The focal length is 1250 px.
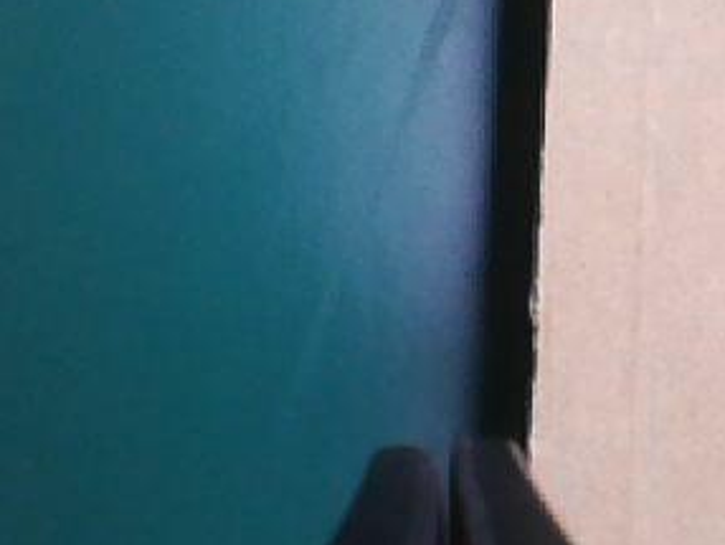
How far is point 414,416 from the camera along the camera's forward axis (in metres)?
0.241

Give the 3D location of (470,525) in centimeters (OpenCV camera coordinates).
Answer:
(0.8, 2.0, 9.9)

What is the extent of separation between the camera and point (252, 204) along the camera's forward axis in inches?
9.32

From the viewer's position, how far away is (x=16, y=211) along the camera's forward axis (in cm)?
23.2

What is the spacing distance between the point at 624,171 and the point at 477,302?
0.038 m

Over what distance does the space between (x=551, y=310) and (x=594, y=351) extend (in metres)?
0.012

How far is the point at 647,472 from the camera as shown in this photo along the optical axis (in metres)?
0.242

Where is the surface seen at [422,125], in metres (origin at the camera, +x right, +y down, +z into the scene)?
(0.011, -0.028, 0.237)

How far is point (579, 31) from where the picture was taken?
9.26 inches

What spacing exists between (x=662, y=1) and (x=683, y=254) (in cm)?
4.9

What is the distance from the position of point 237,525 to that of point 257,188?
64mm

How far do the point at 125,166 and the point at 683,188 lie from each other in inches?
4.16

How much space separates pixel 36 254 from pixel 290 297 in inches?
1.84

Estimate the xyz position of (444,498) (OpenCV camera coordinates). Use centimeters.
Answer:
(0.7, 1.9, 10.5)

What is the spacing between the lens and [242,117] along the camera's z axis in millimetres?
236

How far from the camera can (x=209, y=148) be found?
0.773 feet

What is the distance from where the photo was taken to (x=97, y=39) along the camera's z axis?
0.761 ft

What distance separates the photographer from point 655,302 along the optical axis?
240mm
